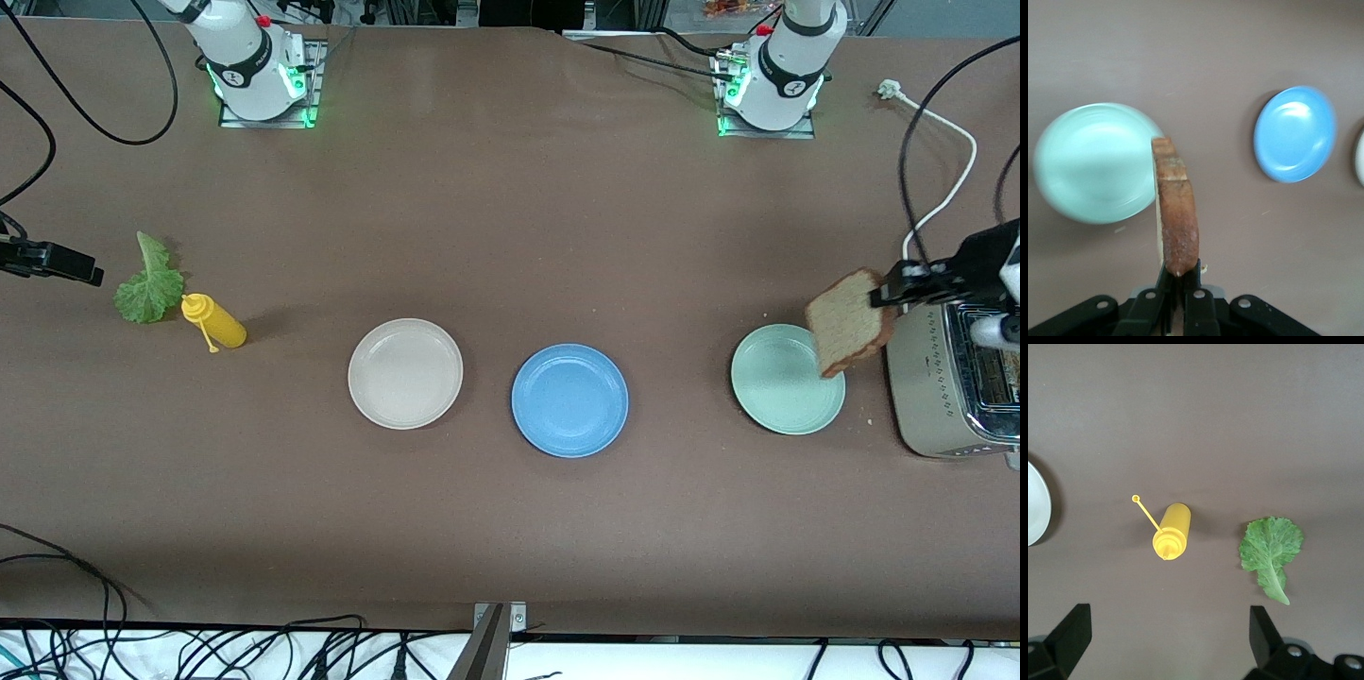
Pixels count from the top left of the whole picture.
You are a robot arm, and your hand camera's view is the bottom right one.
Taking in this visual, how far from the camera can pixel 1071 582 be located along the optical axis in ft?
1.820

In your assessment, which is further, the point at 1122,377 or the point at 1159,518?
the point at 1159,518

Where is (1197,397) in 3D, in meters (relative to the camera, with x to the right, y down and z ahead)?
(0.002, -0.189, 0.448)

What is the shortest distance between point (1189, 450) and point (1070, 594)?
0.389 m

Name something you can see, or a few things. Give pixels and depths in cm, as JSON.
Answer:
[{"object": "yellow squeeze bottle", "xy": [1172, 529], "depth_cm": 37.1}, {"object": "green lettuce leaf", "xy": [1269, 550], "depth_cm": 49.8}]

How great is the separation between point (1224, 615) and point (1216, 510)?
0.758ft

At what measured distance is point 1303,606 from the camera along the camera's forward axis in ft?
1.816

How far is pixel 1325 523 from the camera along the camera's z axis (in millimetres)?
502

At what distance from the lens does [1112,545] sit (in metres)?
0.528

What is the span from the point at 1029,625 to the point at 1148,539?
13.71 inches

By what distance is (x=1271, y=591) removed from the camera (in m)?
0.511

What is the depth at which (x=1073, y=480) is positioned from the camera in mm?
494

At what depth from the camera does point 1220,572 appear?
0.538m

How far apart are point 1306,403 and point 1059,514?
1.590 ft

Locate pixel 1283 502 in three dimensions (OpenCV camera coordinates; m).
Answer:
(0.158, -0.017, 0.493)

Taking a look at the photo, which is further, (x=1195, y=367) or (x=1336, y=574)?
(x=1336, y=574)

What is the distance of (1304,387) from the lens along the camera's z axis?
17.28 inches

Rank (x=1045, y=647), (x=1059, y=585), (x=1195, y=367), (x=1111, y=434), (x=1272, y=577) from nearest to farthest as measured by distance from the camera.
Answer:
(x=1045, y=647) → (x=1195, y=367) → (x=1111, y=434) → (x=1272, y=577) → (x=1059, y=585)
